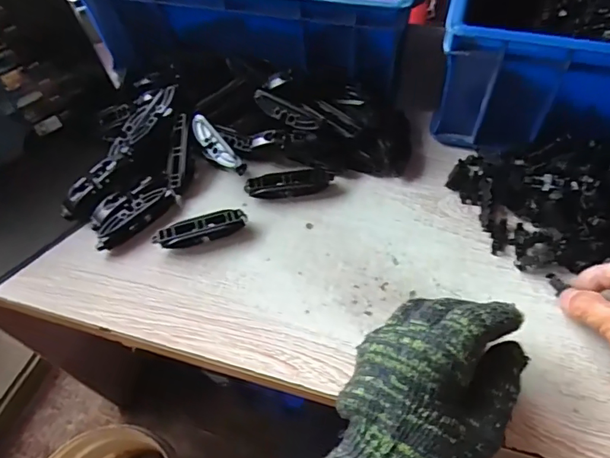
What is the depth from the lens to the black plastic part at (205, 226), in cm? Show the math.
Edges: (152, 243), (247, 216)
Physical span across the view: about 8.8 cm
Span in the image = sqrt((247 - 152)^2 + (243 - 216)^2) = 99 px
Focal length: about 470 px
Depth = focal length * physical span / span in the image = 470 * 8.8 / 99 = 41.8 cm
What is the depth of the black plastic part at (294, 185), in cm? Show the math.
Edges: (244, 189), (334, 177)
Physical span across the view: about 8.5 cm
Span in the image = sqrt((334 - 244)^2 + (189 - 177)^2) = 91 px
Depth = focal length * physical span / span in the image = 470 * 8.5 / 91 = 43.9 cm
